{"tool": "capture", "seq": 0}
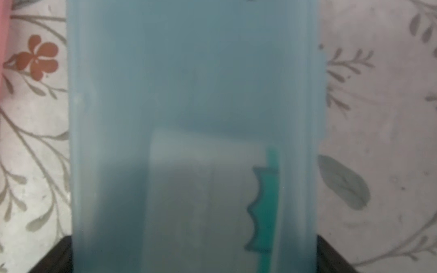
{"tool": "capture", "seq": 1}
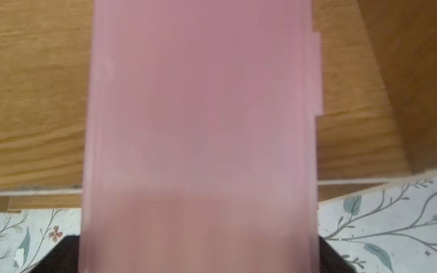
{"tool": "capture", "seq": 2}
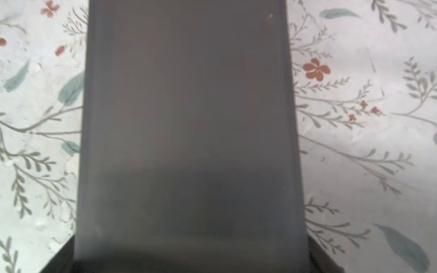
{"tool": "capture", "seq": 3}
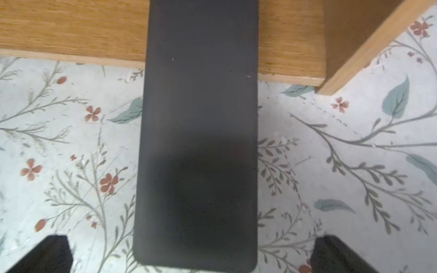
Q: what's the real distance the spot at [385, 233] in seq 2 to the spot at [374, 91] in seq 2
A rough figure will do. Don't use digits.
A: three inches
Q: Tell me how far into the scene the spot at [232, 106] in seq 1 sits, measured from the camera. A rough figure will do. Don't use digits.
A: three inches
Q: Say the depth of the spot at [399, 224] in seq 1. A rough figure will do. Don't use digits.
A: eleven inches
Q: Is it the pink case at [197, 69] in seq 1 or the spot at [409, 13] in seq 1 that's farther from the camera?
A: the spot at [409, 13] in seq 1
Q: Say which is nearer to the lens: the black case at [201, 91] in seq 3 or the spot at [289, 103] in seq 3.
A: the black case at [201, 91] in seq 3
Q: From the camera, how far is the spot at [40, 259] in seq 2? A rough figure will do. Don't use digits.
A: six inches
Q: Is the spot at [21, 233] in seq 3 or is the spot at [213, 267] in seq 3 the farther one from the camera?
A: the spot at [21, 233] in seq 3
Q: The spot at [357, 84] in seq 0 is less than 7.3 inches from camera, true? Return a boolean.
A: true
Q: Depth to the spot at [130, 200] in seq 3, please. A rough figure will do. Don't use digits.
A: seven inches
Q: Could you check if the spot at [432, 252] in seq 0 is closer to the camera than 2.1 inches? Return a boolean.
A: false
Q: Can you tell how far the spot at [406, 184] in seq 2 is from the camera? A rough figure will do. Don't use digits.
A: six inches
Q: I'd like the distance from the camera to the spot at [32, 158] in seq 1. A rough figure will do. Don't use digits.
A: five inches
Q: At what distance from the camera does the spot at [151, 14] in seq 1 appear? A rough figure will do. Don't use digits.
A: three inches
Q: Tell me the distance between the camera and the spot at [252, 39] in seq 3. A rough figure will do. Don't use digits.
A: six inches
